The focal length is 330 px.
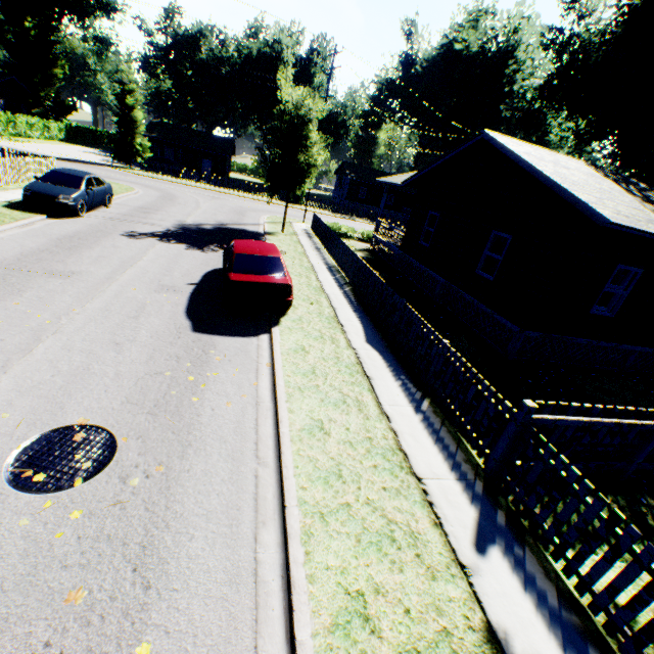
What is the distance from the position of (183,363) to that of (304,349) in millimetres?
2714

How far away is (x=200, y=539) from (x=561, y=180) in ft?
38.6

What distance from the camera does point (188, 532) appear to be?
378cm

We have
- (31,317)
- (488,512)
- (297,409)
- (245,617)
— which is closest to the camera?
(245,617)

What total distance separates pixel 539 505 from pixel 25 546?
6.84 meters

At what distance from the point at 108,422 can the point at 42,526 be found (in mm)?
1586

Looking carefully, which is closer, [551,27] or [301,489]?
[301,489]

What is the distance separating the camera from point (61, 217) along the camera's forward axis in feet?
45.5

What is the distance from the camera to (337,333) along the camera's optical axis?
9.23 metres

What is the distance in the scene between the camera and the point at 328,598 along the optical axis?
11.2 ft

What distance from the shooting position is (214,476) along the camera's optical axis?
4496mm

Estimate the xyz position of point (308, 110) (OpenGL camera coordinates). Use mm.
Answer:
(-1022, 11680, -17672)

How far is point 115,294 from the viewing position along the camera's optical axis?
339 inches

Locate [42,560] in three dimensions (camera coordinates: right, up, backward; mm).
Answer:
(-2822, -2315, -3242)

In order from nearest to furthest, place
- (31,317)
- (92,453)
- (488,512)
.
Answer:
(92,453) < (488,512) < (31,317)

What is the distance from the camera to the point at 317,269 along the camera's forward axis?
49.1ft

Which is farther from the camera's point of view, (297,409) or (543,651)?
(297,409)

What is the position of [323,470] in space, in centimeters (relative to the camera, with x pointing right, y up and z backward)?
(-5, -213, -486)

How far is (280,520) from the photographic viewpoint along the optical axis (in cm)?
415

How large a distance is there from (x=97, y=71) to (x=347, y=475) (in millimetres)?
112808

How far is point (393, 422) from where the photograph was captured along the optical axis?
624 cm

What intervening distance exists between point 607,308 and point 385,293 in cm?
1468

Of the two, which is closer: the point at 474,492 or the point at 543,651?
the point at 543,651
